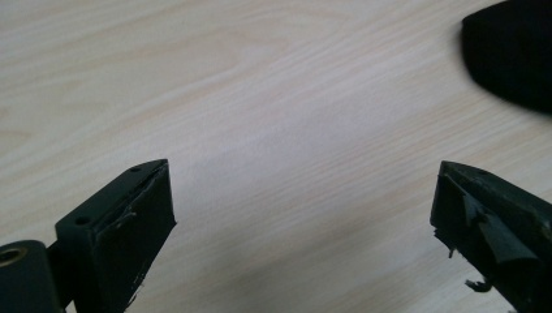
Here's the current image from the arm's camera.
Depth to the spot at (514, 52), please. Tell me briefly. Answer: I'd estimate 14.5 centimetres.
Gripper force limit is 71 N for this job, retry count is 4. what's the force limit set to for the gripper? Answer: The gripper force limit is 71 N.
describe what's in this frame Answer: Two worn black gripper fingers are spread apart over a pale wood-grain surface, with a blurry black object partly in view at the top right.
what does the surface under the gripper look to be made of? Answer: It looks like light wood or a wood-grain laminate.
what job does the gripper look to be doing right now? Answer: No clear task is visible; the gripper is open and holding nothing.
